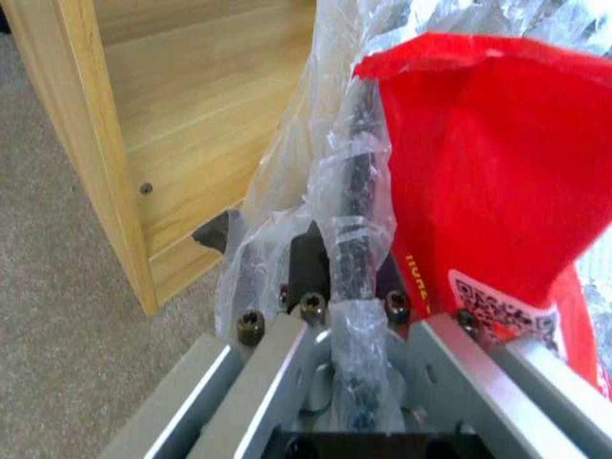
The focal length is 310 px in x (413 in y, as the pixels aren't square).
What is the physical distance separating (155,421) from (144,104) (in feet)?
1.441

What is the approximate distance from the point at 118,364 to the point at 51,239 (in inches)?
6.46

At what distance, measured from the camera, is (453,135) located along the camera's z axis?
8.8 cm

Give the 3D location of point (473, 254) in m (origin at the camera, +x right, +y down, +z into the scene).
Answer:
(0.051, 0.005, 0.094)

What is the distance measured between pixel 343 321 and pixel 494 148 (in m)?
0.054

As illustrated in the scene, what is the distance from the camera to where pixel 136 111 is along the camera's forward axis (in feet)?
1.367

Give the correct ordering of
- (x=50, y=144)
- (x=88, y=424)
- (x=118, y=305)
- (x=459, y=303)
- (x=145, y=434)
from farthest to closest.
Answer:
(x=50, y=144)
(x=118, y=305)
(x=88, y=424)
(x=459, y=303)
(x=145, y=434)

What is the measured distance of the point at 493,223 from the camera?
3.47 inches

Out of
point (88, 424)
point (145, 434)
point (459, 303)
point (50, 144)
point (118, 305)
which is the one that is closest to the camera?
point (145, 434)

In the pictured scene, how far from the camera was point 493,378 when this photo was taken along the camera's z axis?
0.069 m

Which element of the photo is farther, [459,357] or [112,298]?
[112,298]

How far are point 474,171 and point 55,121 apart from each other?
1.794ft

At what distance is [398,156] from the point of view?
10.1 centimetres

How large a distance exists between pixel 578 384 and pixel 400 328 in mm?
42

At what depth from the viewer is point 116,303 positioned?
1.267ft

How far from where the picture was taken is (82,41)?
18.1cm

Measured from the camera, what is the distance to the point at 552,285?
8.7 centimetres

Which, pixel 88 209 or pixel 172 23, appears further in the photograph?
pixel 172 23

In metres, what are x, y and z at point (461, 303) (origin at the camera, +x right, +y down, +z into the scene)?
(0.051, 0.018, 0.102)

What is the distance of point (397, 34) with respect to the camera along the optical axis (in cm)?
10.4

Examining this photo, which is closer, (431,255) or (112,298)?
(431,255)

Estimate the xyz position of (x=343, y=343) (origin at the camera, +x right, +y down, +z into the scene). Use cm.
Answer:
(1.1, 2.4, 9.1)
